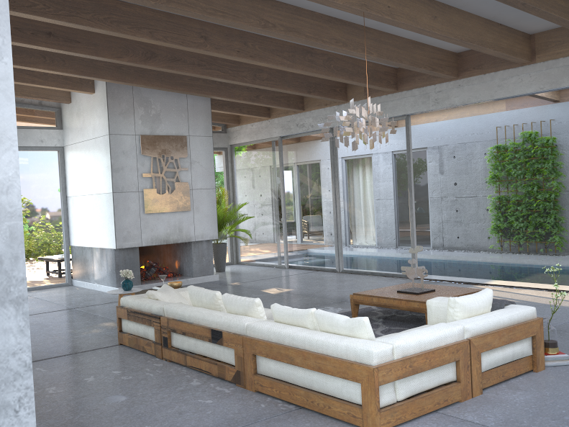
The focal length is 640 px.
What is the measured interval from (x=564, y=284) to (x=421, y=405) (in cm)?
655

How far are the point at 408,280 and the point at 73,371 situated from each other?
6.29m

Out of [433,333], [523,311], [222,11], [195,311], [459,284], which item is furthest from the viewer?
[459,284]

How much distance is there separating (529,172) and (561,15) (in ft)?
22.4

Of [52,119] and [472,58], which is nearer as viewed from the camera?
[472,58]

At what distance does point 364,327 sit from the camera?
14.0ft

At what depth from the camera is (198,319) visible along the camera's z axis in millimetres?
5554

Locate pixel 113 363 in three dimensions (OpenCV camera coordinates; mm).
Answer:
(-1629, 1423, 6014)

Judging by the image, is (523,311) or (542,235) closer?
(523,311)

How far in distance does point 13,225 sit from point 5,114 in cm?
30

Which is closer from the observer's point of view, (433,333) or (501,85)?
(433,333)

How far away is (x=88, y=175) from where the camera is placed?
37.1ft

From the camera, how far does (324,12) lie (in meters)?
7.93

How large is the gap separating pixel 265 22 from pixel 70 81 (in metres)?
4.64

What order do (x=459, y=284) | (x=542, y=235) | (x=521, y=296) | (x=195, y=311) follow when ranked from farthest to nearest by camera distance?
(x=542, y=235), (x=459, y=284), (x=521, y=296), (x=195, y=311)

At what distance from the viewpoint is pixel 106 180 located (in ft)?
35.2

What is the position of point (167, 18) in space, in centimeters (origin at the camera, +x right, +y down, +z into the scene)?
(-145, -243, 792)

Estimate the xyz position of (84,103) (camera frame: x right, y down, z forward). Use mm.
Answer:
(-3557, -1957, 11251)

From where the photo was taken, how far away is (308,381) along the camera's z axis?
4.44 m

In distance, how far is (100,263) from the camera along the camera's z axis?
11.2m

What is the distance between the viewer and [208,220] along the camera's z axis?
11.7 m

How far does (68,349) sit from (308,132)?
281 inches

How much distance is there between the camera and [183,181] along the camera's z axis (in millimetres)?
11403
